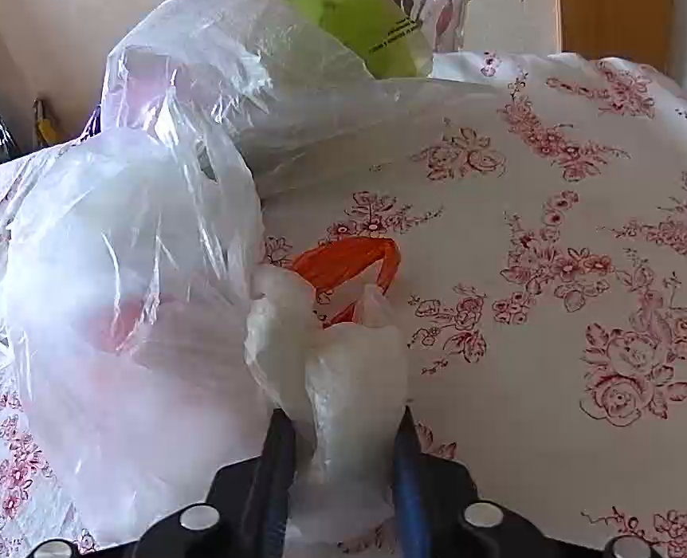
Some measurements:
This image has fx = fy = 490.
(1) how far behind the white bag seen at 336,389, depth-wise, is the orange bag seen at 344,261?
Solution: It's 2.0 in deeper.
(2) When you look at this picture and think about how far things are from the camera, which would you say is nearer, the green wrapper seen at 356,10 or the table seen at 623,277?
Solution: The table, I think.
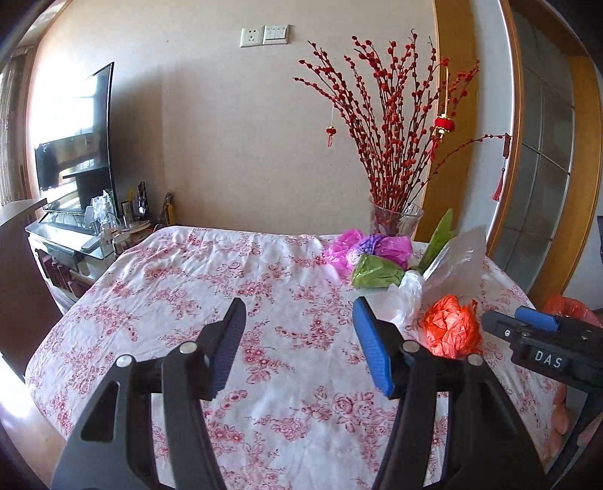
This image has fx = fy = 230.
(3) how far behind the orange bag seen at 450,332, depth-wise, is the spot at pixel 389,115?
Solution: It's 6.0 in deeper.
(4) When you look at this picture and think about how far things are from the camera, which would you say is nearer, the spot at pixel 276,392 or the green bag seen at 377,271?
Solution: The spot at pixel 276,392, I think.
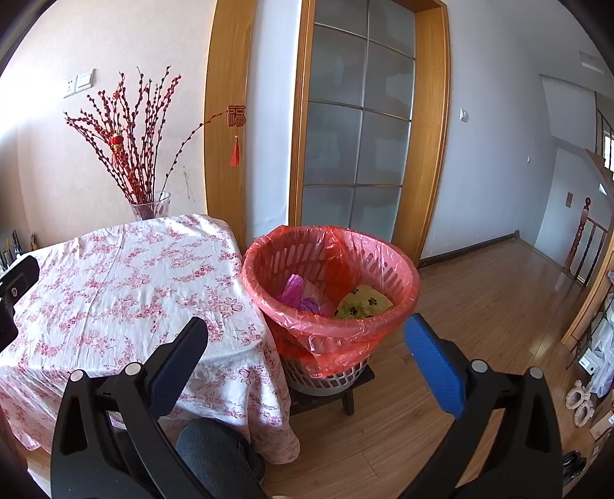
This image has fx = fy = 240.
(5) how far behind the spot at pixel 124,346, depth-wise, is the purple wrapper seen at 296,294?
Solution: It's 5.8 in deeper.
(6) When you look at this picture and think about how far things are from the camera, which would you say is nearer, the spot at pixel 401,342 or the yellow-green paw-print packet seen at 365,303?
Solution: The yellow-green paw-print packet seen at 365,303, I think.
